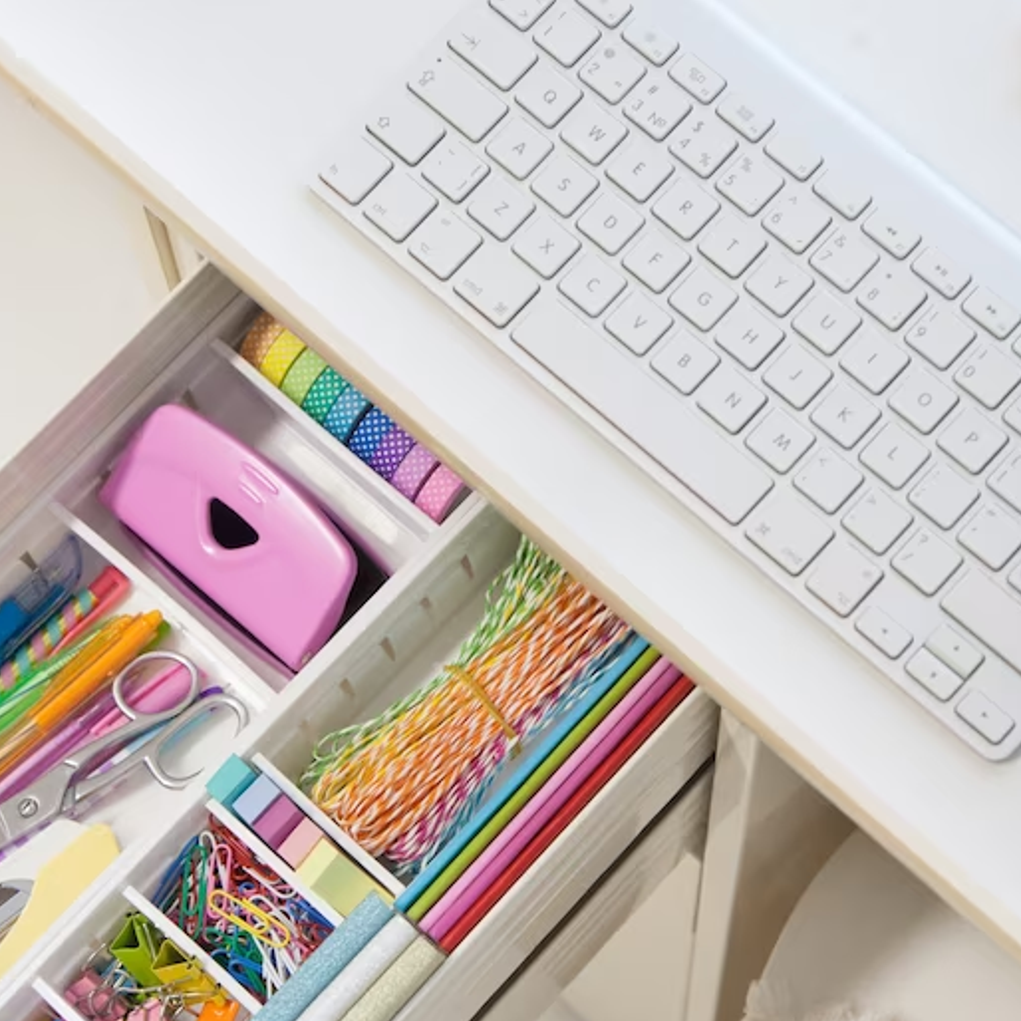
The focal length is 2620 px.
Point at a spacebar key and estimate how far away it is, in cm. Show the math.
Location: (642, 412)
Opposite edges: (527, 316), (755, 503)
Apparent size = sqrt((755 - 527)^2 + (503 - 316)^2) = 295 px
Actual size: about 9.1 cm
Depth = focal length * actual size / apparent size = 2620 * 9.1 / 295 = 80.8 cm
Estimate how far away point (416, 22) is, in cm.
85.1
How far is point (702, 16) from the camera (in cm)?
83.6
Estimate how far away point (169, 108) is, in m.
0.84
